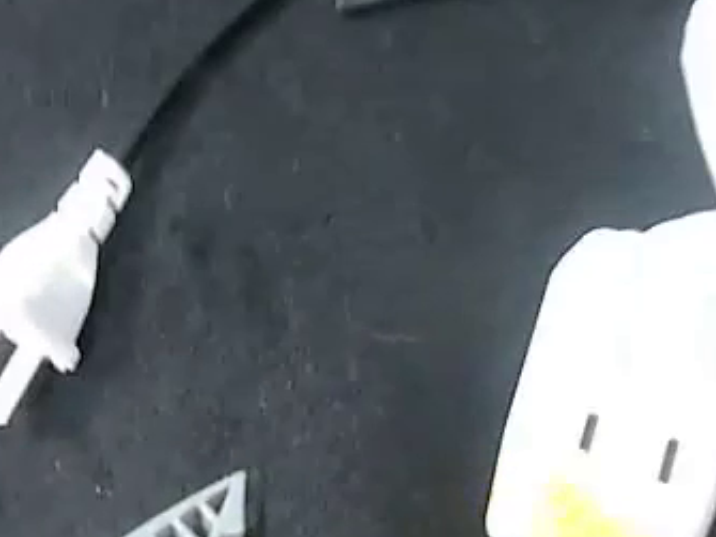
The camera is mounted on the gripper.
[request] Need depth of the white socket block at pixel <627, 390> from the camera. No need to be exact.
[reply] Estimated at 15 cm.
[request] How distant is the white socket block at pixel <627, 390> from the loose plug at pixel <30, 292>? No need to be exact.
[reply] The distance is about 10 cm.
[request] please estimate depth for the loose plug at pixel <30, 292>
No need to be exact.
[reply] Maybe 17 cm.
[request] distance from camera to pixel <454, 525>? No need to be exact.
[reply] About 16 cm from the camera.
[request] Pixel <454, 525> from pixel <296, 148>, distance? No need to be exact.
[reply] 7 cm
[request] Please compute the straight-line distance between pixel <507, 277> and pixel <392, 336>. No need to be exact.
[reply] That's roughly 2 cm.
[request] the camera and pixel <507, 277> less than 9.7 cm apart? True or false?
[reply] False.
